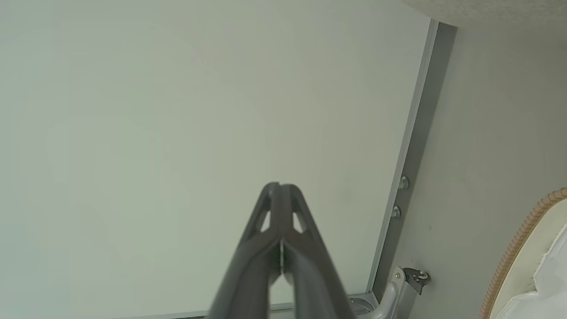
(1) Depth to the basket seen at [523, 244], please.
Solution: The depth is 35.7 centimetres.
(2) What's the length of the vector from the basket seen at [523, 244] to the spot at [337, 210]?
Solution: Roughly 50.4 centimetres in a straight line.
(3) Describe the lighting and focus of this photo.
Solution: The light is soft and dim with a slight greenish tint, and the gripper in the foreground is blurrier than the surfaces behind it.
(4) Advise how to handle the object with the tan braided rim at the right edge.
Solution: Grip it gently by its rim and keep it level so that nothing inside spills out.
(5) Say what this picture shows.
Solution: A grey gripper points toward a large pale panel with a metal edge, with a grey surface and part of a tan-rimmed container holding something white to the right.
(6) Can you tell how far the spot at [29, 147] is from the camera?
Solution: It's roughly 65.5 centimetres from the lens.
